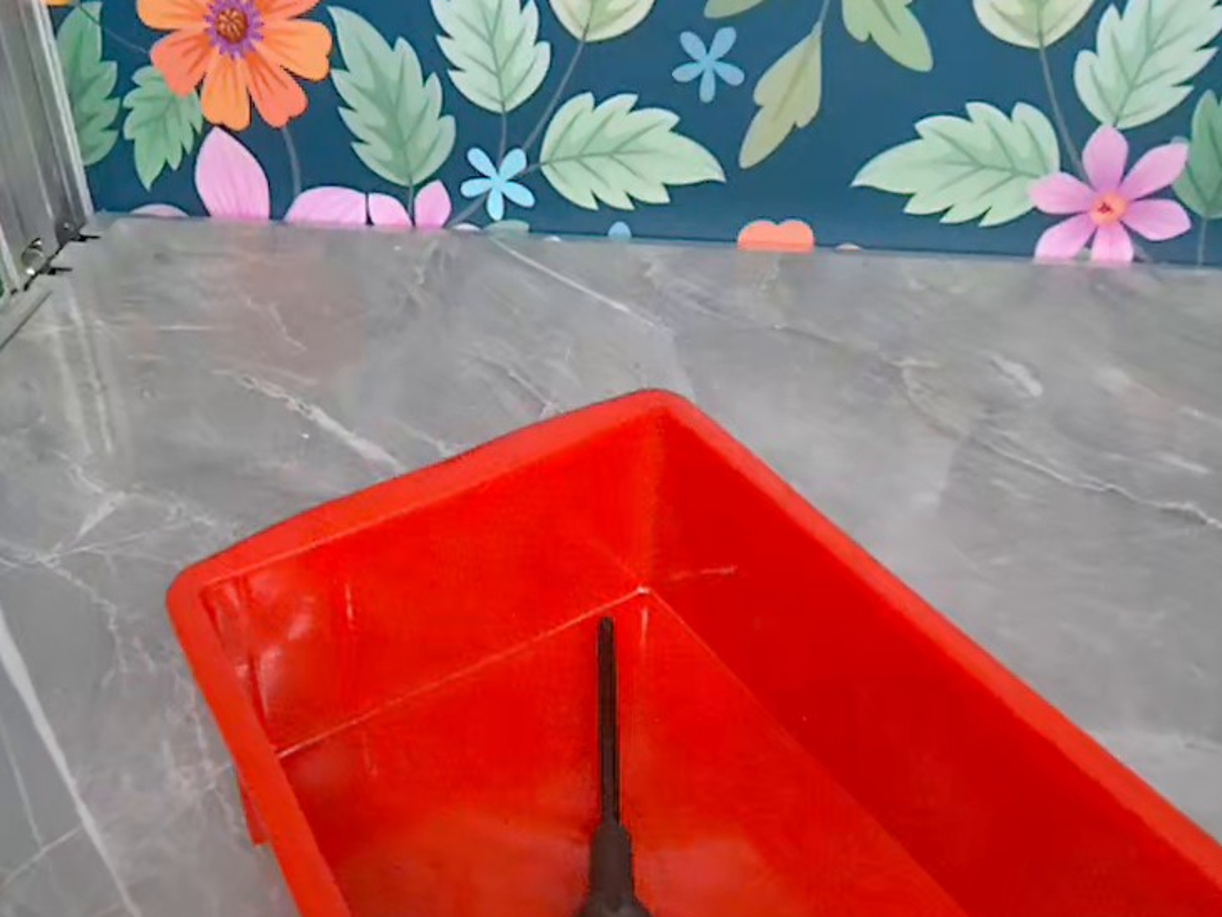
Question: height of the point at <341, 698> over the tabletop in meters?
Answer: Its height is 0.018 metres.

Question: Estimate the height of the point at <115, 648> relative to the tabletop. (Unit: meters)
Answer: Its height is 0.000 metres.

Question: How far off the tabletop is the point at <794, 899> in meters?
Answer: Its height is 0.000 metres.

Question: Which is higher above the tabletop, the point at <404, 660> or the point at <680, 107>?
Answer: The point at <680, 107> is higher.

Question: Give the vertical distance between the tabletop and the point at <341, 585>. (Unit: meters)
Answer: It's 0.049 metres up.

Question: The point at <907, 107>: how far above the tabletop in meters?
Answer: Its height is 0.048 metres.

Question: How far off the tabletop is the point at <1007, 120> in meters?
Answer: It's 0.044 metres up.

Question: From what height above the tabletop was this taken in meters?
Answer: The camera is at 0.219 metres.

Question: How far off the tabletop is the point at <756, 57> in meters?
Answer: It's 0.065 metres up.

